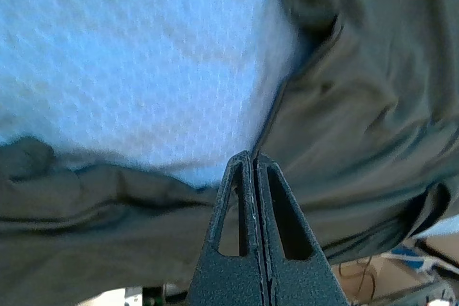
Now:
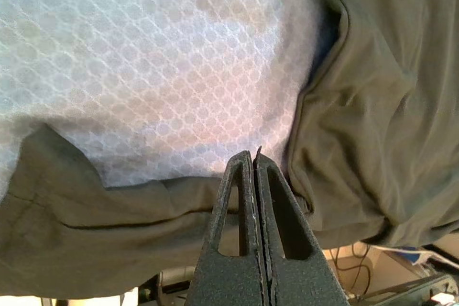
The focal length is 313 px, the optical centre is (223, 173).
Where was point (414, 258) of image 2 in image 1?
[418, 265]
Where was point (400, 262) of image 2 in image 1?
[405, 269]
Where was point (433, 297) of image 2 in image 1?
[429, 304]
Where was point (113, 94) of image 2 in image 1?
[111, 130]
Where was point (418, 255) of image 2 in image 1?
[421, 262]
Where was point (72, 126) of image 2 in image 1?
[77, 159]
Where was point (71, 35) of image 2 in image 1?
[75, 85]
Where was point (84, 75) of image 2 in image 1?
[87, 116]
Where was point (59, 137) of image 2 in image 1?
[66, 169]
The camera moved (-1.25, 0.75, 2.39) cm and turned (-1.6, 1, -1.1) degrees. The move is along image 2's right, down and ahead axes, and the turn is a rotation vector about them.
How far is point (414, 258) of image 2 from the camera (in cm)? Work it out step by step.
Same point in image 1: (418, 265)
Lens distortion: small
With the camera's turn undone = (418, 265) rotated by (1.6, -1, 1.1) degrees = (407, 258)
Disparity in x = 407 - 414 = -7 px, too small to triangulate
Estimated depth ≈ 123.5 cm
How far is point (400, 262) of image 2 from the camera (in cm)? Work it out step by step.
Same point in image 1: (405, 269)
Lens distortion: small
With the camera's turn undone = (405, 269) rotated by (1.6, -1, 1.1) degrees = (395, 262)
Disparity in x = 395 - 400 = -5 px, too small to triangulate
Estimated depth ≈ 127.7 cm
